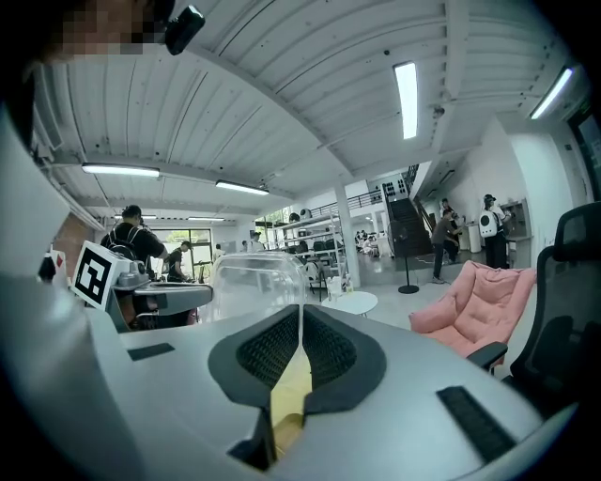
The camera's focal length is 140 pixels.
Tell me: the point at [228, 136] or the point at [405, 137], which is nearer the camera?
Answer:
The point at [405, 137] is the nearer one.
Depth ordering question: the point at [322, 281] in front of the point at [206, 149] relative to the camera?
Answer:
no
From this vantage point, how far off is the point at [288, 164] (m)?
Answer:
Estimated at 2.70 metres.
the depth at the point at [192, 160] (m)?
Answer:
That's 1.96 metres.
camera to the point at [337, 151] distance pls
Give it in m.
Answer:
Maybe 2.47 metres.
